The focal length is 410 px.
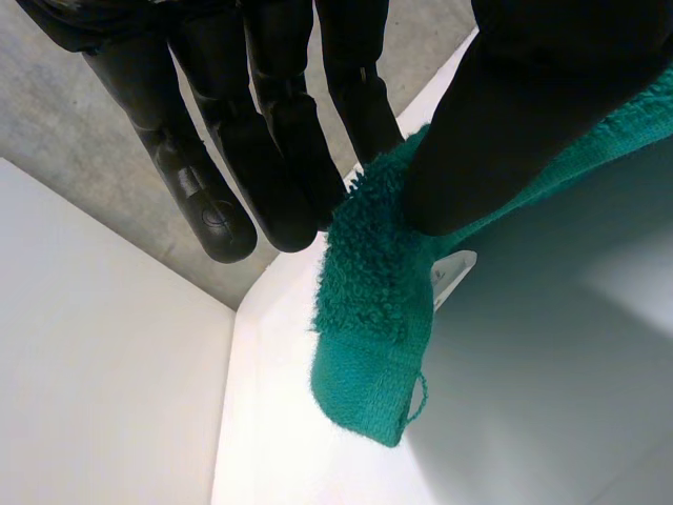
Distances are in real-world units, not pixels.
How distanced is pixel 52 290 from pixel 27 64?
0.32 meters

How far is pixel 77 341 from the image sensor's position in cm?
38.9

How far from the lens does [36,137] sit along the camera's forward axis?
1.813 ft

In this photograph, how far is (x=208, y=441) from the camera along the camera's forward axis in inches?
15.86

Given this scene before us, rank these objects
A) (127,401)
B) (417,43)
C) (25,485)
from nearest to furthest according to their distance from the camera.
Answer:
(25,485) → (127,401) → (417,43)

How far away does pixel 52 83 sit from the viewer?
21.00 inches

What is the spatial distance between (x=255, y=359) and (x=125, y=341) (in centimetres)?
13.7

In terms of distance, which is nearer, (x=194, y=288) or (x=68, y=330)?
(x=68, y=330)

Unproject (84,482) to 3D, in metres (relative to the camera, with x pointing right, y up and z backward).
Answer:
(-0.182, -0.163, -0.295)

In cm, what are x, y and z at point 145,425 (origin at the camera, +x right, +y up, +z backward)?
(-17.2, -15.2, -36.8)

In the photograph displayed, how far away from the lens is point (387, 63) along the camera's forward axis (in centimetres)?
58.9

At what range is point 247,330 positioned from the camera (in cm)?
54.5

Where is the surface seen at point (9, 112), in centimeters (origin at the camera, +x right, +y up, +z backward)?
(-43.0, 18.9, -53.7)

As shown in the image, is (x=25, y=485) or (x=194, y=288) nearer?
(x=25, y=485)

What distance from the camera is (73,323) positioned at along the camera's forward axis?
401mm

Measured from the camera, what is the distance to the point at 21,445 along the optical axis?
11.33 inches

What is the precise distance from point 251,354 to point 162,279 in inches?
7.86

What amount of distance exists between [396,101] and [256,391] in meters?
0.45

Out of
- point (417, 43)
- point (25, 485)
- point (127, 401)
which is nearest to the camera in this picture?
point (25, 485)

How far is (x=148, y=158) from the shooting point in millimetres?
585

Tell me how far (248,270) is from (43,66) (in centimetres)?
38.3

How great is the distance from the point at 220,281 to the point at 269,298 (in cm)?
15.0
